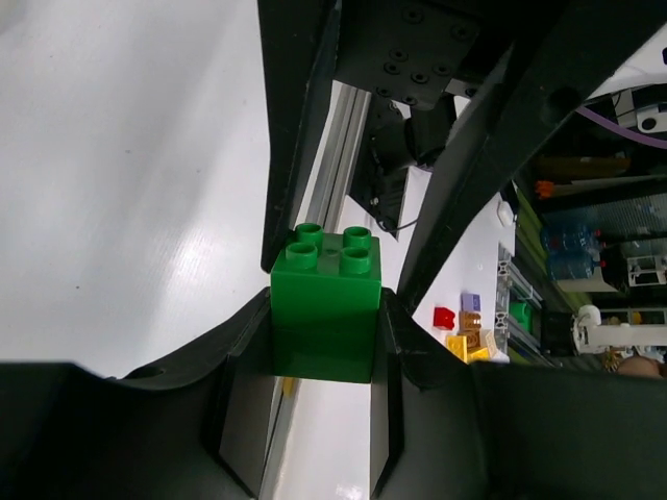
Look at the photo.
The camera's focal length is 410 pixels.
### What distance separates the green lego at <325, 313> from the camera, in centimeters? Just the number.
12.0

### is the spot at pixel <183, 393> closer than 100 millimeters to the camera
Yes.

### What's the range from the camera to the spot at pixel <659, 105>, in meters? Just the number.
0.763

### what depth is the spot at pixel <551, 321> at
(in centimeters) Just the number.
100.4

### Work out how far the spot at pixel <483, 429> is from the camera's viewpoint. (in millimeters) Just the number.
35

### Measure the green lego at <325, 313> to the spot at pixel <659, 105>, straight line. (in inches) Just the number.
36.9

